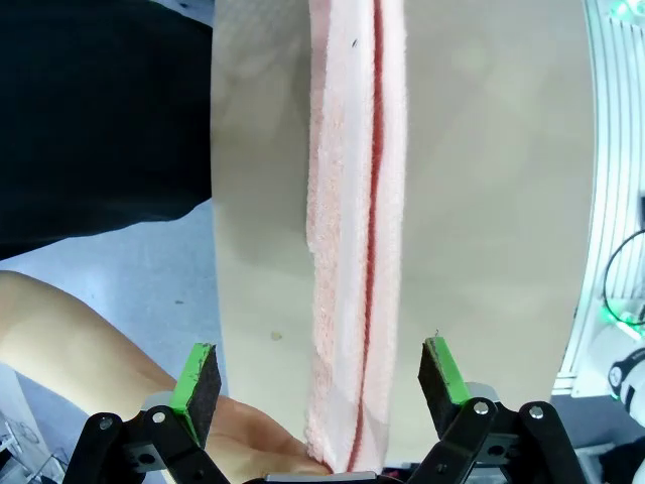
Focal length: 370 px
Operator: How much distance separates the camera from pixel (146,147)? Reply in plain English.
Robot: Relative to the camera, pixel (146,147) sits at a depth of 0.464 meters.
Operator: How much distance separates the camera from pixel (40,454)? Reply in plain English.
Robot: Relative to the camera, pixel (40,454) sits at a depth of 2.525 meters.
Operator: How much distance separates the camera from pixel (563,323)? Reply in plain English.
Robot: Relative to the camera, pixel (563,323) sits at a depth of 0.496 meters.
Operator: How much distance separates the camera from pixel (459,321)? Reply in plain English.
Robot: Relative to the camera, pixel (459,321) sits at a depth of 0.532 meters.
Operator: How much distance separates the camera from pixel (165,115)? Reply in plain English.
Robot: Relative to the camera, pixel (165,115) sits at a depth of 0.482 meters.
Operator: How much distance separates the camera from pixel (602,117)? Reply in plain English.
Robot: Relative to the camera, pixel (602,117) sits at a depth of 0.524 meters.
